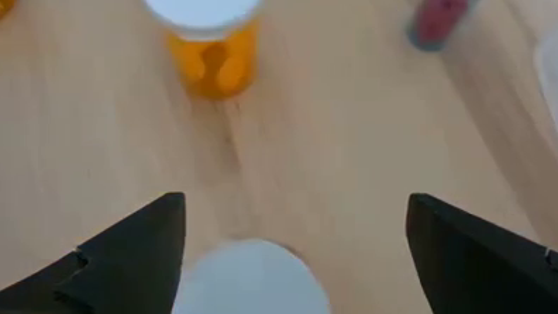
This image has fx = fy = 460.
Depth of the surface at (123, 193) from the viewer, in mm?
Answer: ~197 millimeters
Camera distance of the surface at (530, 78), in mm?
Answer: ~224 millimeters
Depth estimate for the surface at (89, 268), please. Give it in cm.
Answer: ~6.7 centimeters
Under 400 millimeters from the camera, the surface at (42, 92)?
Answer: yes
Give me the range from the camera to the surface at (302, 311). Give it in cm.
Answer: ~18.6 centimeters
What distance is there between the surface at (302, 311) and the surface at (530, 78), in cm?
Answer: ~15.6 centimeters
